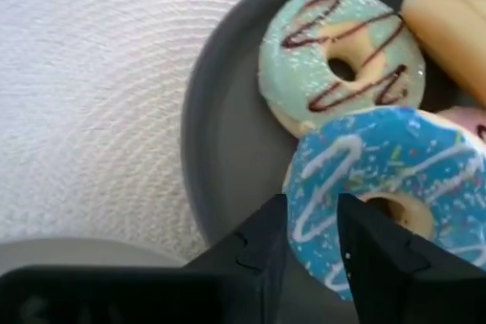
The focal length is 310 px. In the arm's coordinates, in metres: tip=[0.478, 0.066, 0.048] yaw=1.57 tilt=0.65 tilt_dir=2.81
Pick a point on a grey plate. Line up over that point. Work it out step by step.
Grey plate: pixel (238, 146)
Where the gripper would land: (300, 210)
Error right in the image ≈ -0.021 m
Error up in the image ≈ 0.033 m
Image right, in the arm's axes = (cos(yaw), sin(yaw)) = (cos(1.57), sin(1.57)) = (0.001, 1.000)
Image up, in the arm's axes = (-sin(yaw), cos(yaw)) = (-1.000, 0.001)
Move = error right · image right + error up · image up = -0.021 · (0.001, 1.000) + 0.033 · (-1.000, 0.001) = (-0.033, -0.021) m
Target = tip + move = (0.478, 0.066) + (-0.033, -0.021) = (0.445, 0.045) m
Length of the move = √((-0.033)² + (-0.021)²) = 0.039 m
Already lined up (within 0.02 m)? 0.039 ≥ 0.02, so no
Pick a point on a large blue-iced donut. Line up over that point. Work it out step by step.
Large blue-iced donut: pixel (388, 152)
Where the gripper would land: (300, 210)
Error right in the image ≈ 0.022 m
Error up in the image ≈ 0.017 m
Image right, in the arm's axes = (cos(yaw), sin(yaw)) = (cos(1.57), sin(1.57)) = (0.001, 1.000)
Image up, in the arm's axes = (-sin(yaw), cos(yaw)) = (-1.000, 0.001)
Move = error right · image right + error up · image up = 0.022 · (0.001, 1.000) + 0.017 · (-1.000, 0.001) = (-0.017, 0.022) m
Target = tip + move = (0.478, 0.066) + (-0.017, 0.022) = (0.461, 0.088) m
Length of the move = √((-0.017)² + 0.022²) = 0.028 m
Already lined up (within 0.02 m)? 0.028 ≥ 0.02, so no
